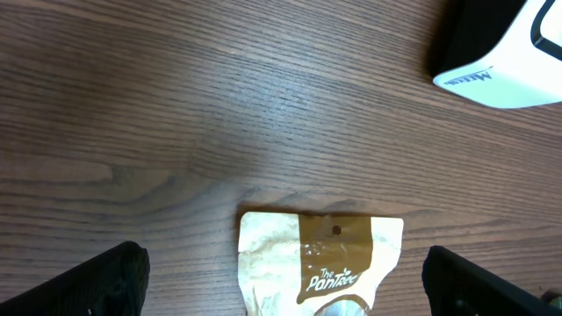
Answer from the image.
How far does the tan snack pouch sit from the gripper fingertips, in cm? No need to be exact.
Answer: about 12 cm
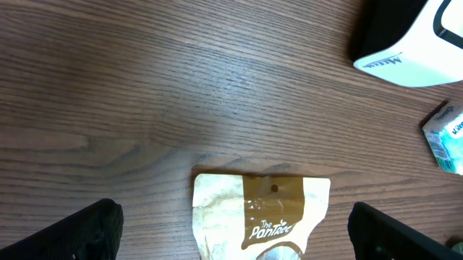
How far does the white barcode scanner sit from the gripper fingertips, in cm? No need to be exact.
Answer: about 18 cm
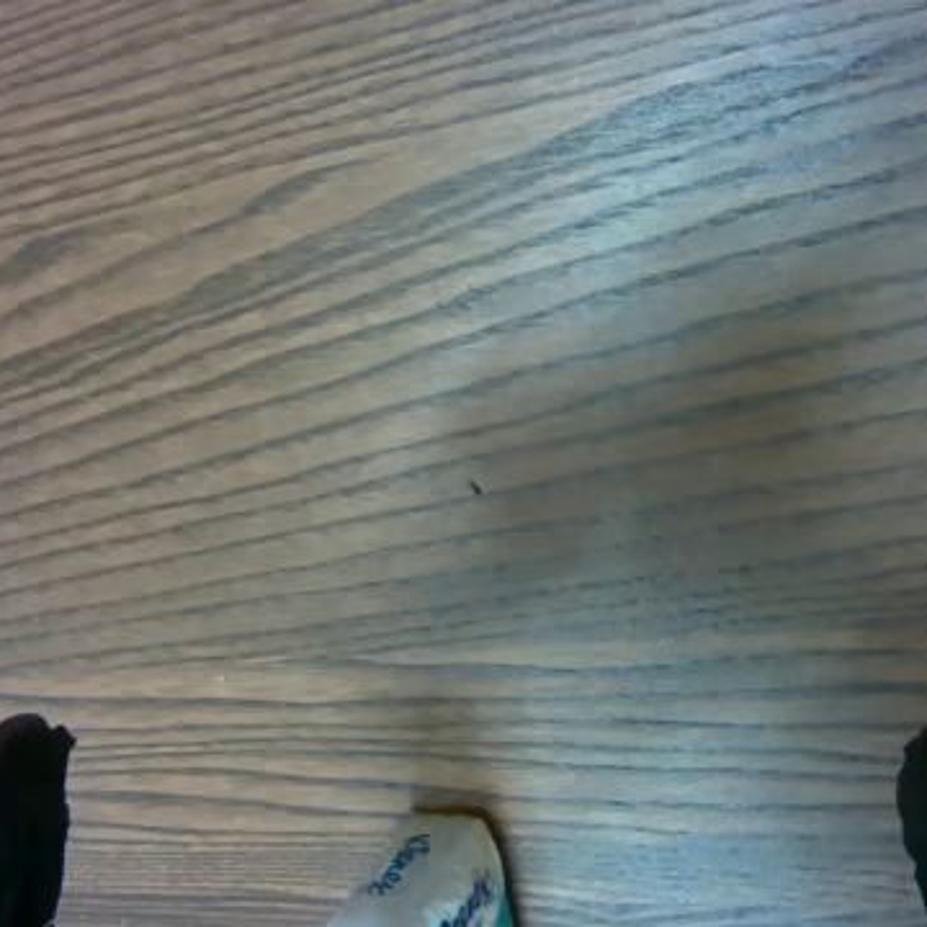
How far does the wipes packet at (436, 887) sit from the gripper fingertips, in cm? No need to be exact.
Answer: about 12 cm
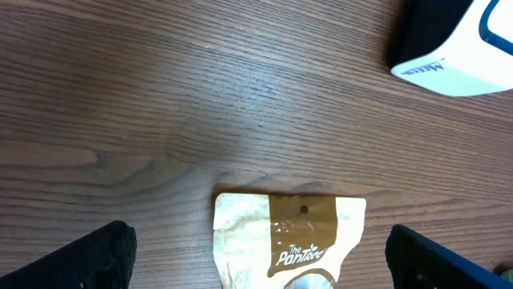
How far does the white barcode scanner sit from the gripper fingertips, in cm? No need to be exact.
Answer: about 18 cm
